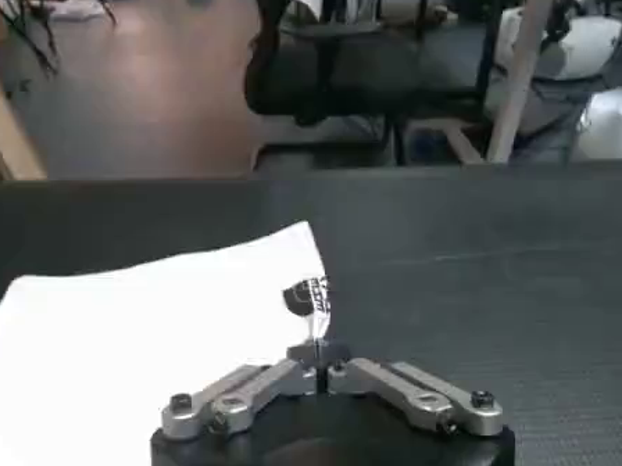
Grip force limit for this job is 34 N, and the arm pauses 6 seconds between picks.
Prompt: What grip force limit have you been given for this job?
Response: 34 N

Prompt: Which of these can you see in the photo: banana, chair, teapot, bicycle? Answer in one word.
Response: Chair

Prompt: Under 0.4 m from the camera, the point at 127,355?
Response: yep

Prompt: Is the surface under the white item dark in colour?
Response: Yes, the surface is dark.

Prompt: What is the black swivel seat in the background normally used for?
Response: It is normally used for sitting on, such as at a desk.

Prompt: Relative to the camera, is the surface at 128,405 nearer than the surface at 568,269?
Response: yep

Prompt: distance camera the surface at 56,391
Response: approximately 0.203 m

